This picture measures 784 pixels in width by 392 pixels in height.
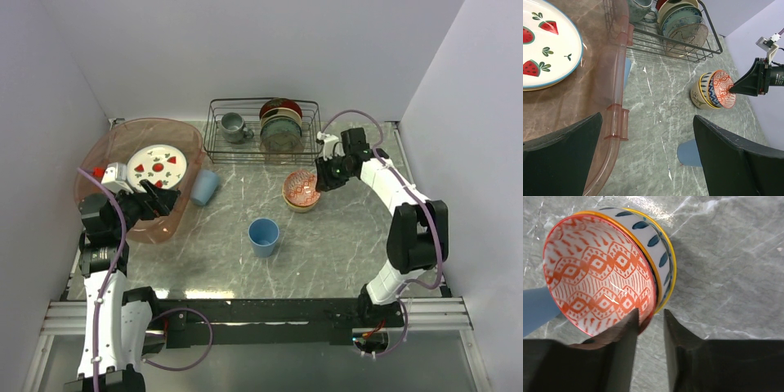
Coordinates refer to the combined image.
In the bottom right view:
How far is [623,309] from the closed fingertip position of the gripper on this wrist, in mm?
49

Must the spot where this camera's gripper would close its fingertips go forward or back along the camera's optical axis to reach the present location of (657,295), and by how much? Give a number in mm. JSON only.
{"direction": "back", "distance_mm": 22}

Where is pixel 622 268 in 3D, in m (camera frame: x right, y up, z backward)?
(-0.038, 0.028, -0.179)

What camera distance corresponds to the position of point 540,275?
29.6 cm

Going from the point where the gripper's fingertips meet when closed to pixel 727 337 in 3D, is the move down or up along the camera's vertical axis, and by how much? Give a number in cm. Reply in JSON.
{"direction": "down", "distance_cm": 4.8}

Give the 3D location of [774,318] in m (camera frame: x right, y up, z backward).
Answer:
(0.164, -0.035, -0.220)

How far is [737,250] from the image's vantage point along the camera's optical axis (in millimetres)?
208

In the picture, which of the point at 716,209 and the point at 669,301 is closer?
the point at 716,209

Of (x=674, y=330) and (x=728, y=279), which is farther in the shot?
(x=728, y=279)

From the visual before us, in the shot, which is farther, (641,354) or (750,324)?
(641,354)

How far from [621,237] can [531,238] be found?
0.23 meters

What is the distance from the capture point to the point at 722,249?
212 mm

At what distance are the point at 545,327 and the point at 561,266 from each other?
235 millimetres

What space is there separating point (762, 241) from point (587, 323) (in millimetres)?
231

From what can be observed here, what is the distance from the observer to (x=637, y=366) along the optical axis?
0.30m

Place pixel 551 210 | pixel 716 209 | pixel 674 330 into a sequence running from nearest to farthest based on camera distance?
pixel 674 330 → pixel 716 209 → pixel 551 210

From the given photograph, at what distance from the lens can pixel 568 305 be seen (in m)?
0.17

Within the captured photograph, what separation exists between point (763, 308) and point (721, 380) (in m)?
0.23

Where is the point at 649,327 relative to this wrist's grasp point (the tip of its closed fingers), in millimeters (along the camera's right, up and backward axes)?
(-6, -38, -121)

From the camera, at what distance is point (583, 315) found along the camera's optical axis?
0.579 feet

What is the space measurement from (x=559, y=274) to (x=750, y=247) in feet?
0.75

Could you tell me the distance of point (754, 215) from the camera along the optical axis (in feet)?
0.64

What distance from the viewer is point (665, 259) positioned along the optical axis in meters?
0.14

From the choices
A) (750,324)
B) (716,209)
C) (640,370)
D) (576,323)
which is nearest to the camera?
(576,323)

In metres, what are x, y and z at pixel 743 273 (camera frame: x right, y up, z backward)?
(0.116, 0.026, -0.214)

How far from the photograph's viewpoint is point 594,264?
0.594ft

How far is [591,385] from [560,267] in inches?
5.66
